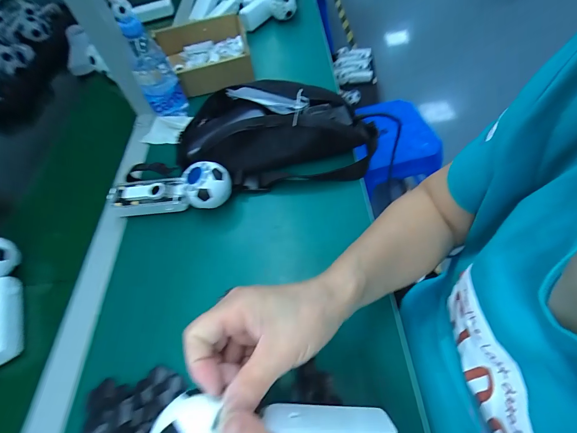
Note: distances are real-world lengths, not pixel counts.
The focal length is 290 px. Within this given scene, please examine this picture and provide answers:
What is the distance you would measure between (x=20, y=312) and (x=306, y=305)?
1.285 ft

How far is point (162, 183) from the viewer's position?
418 millimetres

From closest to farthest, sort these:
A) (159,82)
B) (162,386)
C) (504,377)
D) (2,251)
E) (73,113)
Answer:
(504,377) → (162,386) → (2,251) → (159,82) → (73,113)

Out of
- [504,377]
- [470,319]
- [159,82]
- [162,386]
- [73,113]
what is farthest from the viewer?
[73,113]

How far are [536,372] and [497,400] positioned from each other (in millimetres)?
39

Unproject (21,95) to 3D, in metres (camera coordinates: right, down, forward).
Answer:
(-0.661, -0.299, 0.726)

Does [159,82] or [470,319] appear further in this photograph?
[159,82]

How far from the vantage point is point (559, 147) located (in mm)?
184

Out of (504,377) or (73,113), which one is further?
(73,113)

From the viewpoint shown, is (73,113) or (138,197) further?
(73,113)

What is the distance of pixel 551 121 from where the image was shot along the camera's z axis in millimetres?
185

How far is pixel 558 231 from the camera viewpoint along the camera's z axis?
17.9 centimetres

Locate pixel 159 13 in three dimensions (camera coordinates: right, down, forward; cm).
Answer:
(-37.4, -58.6, 84.9)

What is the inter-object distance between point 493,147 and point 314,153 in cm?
24.0

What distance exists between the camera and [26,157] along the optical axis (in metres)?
0.816

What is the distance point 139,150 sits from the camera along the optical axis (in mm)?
534

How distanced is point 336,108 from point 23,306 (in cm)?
49.7

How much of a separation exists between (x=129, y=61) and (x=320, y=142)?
0.346 m

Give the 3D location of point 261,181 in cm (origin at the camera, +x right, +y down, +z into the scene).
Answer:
(-4.0, -5.0, 42.5)

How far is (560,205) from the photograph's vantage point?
177 mm

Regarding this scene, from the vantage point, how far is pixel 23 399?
459mm

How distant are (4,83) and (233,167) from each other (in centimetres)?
68.2

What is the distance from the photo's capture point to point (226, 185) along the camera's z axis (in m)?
0.391
